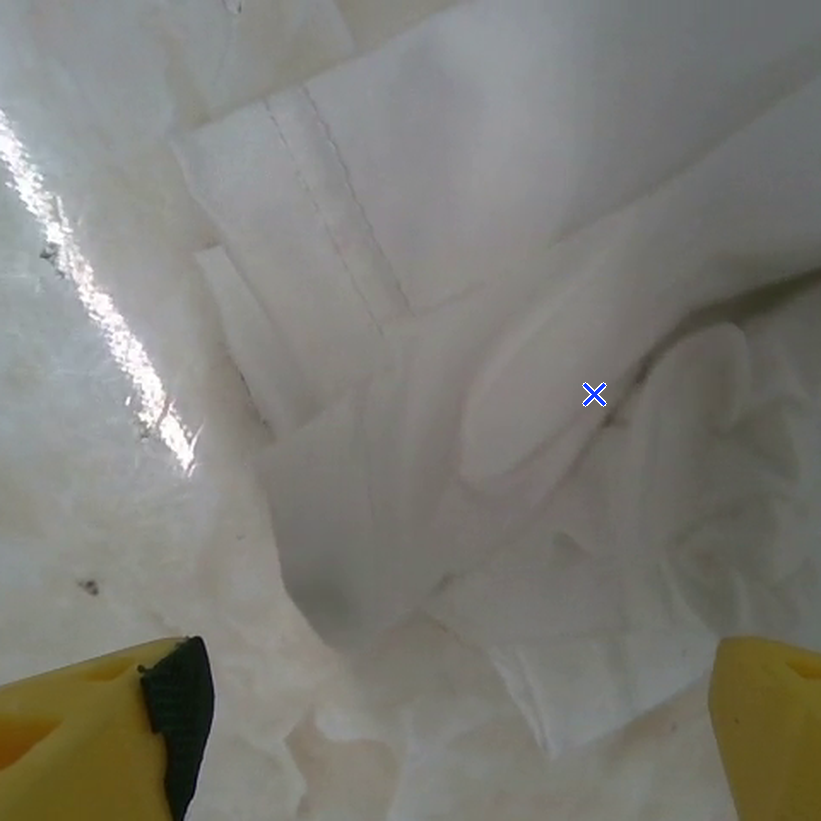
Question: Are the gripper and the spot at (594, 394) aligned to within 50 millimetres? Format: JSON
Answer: {"estimate": true}

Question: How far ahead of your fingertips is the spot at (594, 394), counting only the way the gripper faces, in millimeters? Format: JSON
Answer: {"estimate_mm": 48}

